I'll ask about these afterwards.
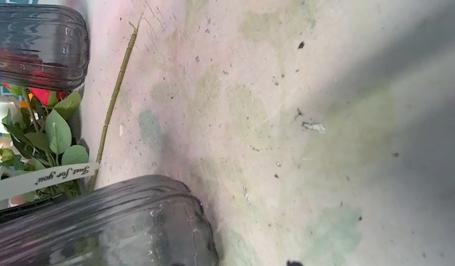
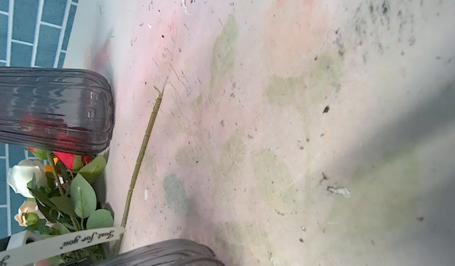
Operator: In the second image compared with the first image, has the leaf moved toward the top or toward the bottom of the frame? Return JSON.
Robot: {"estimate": "toward the bottom"}
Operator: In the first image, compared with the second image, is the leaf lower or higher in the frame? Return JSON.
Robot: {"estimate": "higher"}
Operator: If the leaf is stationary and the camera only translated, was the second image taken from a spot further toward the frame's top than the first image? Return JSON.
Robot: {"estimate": "yes"}
